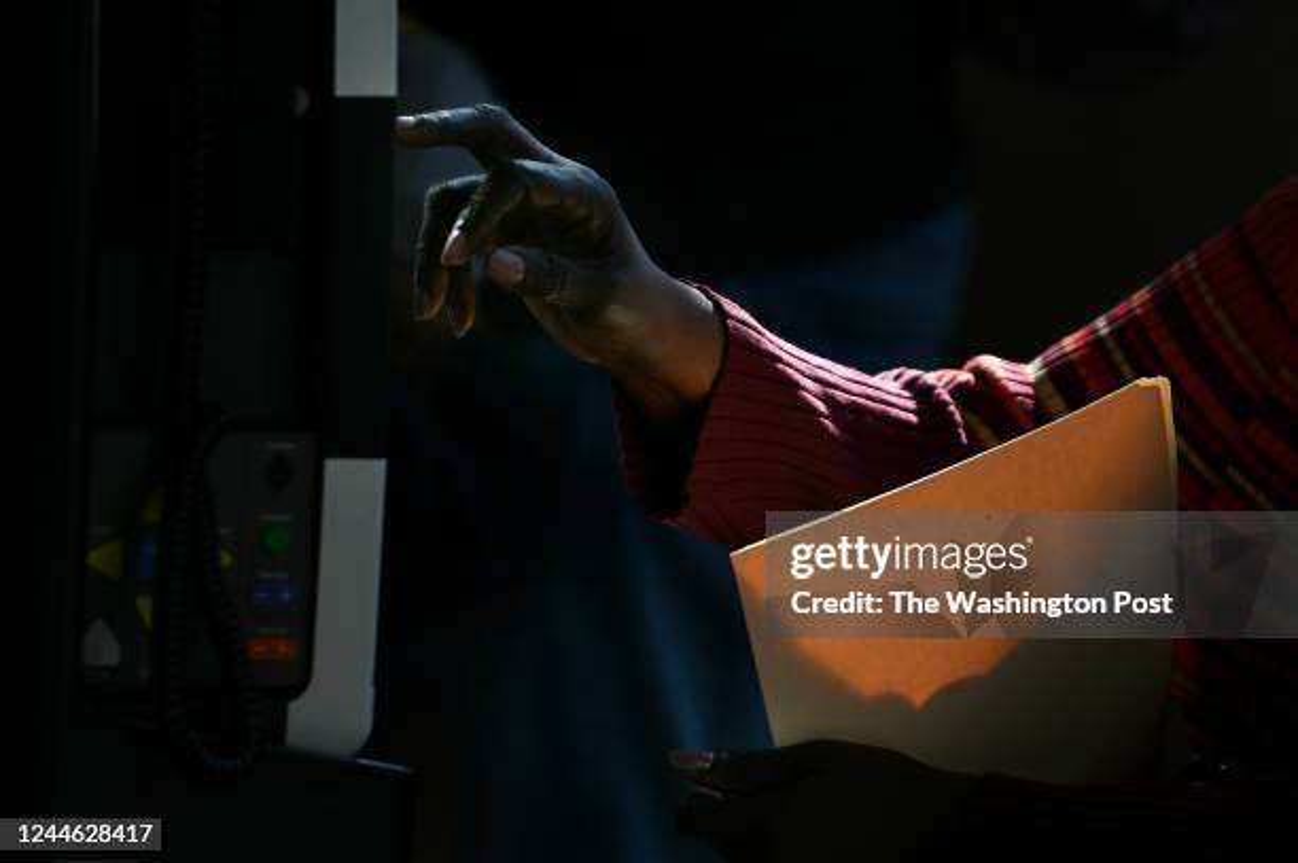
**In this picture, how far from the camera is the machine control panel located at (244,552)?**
That's 138.8 cm.

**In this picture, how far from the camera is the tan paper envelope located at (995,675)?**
That's 158.4 cm.

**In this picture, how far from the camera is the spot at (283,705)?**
That's 140.8 cm.

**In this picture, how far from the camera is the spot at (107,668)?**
That's 134.2 cm.

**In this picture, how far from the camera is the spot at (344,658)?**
That's 141.1 cm.

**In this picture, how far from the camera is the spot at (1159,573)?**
That's 161.2 cm.

